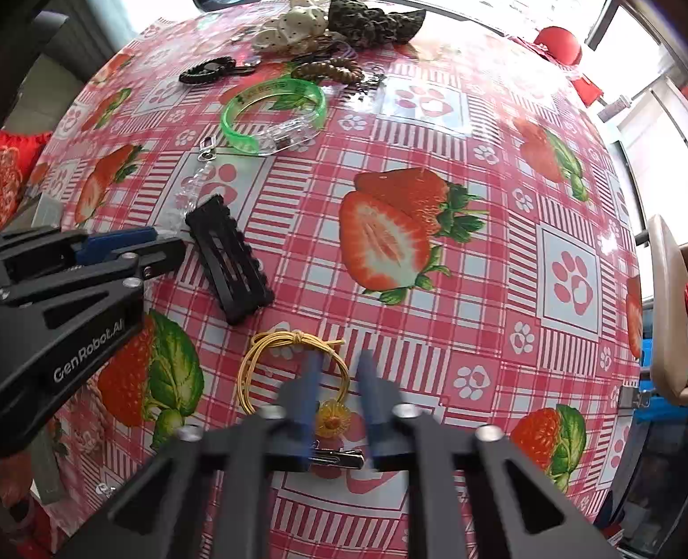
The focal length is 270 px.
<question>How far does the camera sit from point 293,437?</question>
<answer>0.068m</answer>
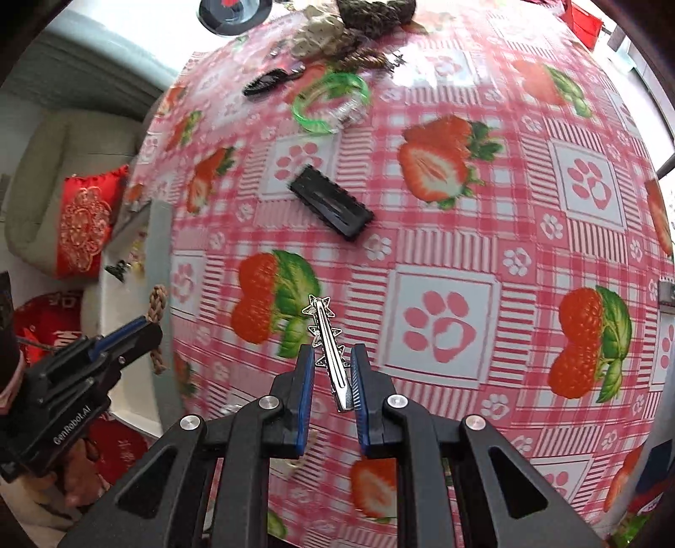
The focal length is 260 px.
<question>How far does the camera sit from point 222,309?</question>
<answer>0.227m</answer>
